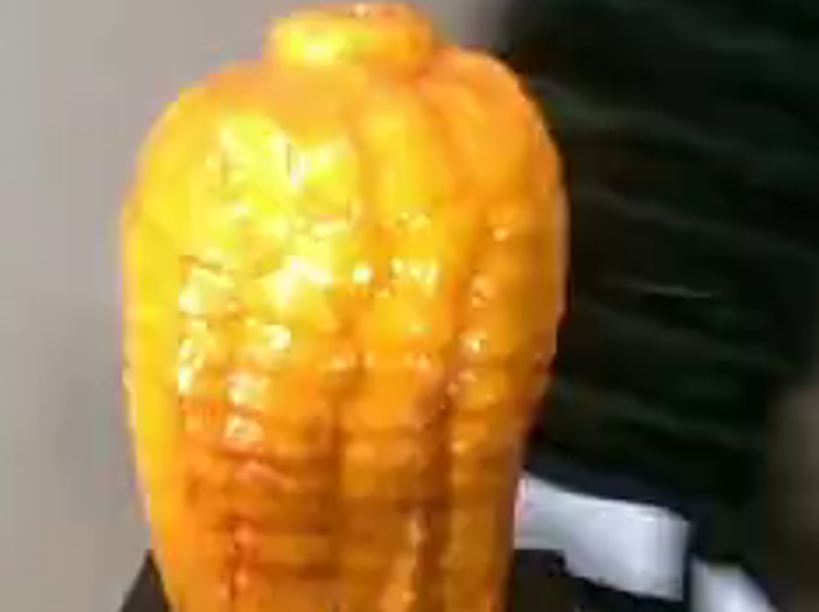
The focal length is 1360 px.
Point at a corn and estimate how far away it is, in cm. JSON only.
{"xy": [348, 197], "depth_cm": 11.7}
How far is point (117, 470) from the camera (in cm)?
48.3
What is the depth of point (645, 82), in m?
0.382
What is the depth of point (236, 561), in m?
0.124
